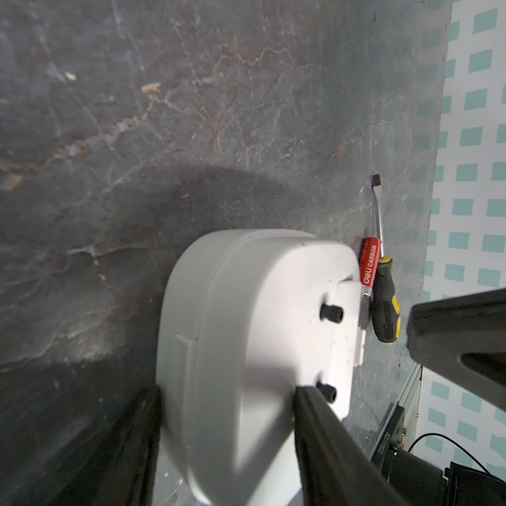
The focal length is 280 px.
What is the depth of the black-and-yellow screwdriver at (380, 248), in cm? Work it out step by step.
Physical span ≈ 15.5 cm
Edge pixels: (375, 175), (387, 343)
Apparent span = sqrt((387 - 375)^2 + (343 - 175)^2) = 168 px
Distance = focal length * physical span / apparent span = 280 * 15.5 / 168 = 25.8 cm
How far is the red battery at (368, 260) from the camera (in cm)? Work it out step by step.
Physical span ≈ 4.1 cm
Edge pixels: (364, 286), (373, 237)
Apparent span = sqrt((373 - 364)^2 + (286 - 237)^2) = 50 px
Distance = focal length * physical span / apparent span = 280 * 4.1 / 50 = 23.0 cm
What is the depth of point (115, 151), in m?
0.081
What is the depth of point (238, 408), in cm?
7.6
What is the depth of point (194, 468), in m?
0.083
